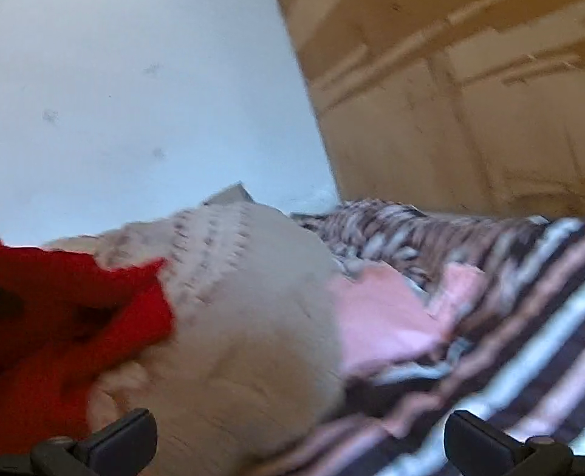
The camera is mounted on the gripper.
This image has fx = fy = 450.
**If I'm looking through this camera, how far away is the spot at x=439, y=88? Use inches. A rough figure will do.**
About 34 inches

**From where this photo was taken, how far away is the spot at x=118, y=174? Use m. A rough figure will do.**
About 1.62 meters

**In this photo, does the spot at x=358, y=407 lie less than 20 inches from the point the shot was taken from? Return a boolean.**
True

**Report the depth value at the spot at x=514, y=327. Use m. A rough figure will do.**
About 0.26 meters

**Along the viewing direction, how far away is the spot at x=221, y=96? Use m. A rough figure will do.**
About 1.66 meters

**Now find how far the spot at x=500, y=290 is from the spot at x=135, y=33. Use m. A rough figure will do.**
About 1.71 meters

